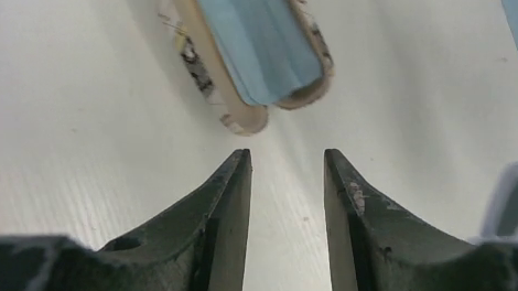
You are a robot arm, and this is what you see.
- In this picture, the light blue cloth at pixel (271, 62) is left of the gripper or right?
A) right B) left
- B)
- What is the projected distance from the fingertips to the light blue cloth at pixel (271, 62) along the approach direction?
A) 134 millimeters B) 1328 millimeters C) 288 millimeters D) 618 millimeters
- A)
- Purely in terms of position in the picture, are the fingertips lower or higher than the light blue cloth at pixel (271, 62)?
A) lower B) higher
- A)
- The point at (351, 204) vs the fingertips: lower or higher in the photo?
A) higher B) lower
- B)
